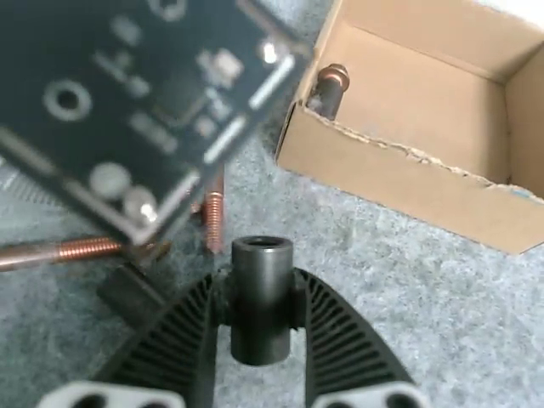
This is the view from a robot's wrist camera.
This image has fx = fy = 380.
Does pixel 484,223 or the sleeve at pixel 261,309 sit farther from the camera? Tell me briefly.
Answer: Pixel 484,223 is farther.
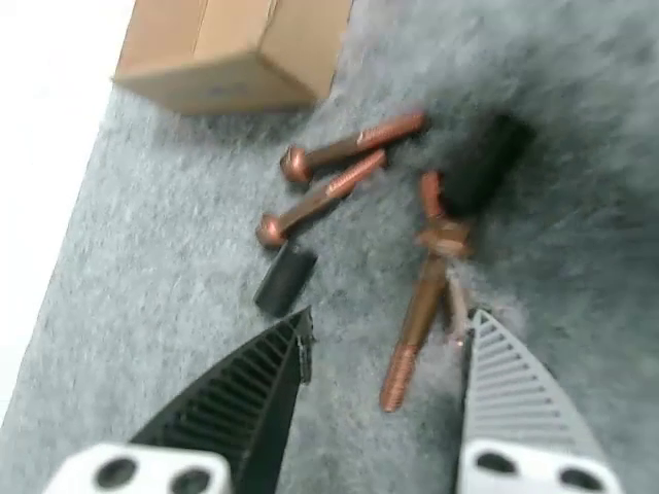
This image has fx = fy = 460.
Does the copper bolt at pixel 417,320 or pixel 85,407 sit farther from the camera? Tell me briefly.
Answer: Pixel 85,407 is farther.
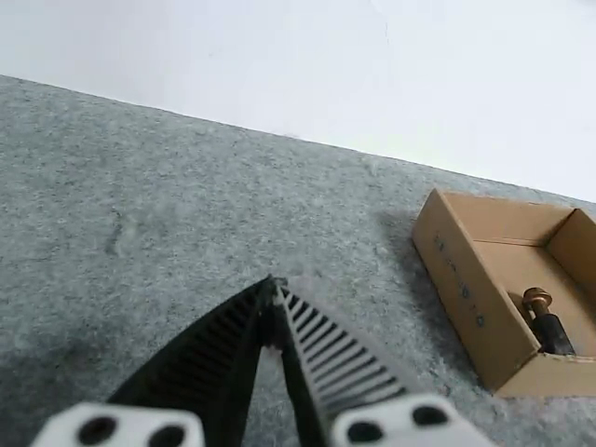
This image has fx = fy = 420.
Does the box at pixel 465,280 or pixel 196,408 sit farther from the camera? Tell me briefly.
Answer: The box at pixel 465,280 is farther.
